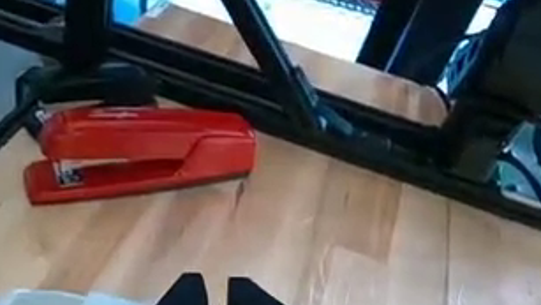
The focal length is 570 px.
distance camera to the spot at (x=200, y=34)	0.661 m.
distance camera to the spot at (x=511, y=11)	0.442 m.
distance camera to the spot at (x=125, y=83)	0.491 m.
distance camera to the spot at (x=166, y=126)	0.433 m.
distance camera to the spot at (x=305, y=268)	0.424 m.
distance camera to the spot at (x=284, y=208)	0.470 m.
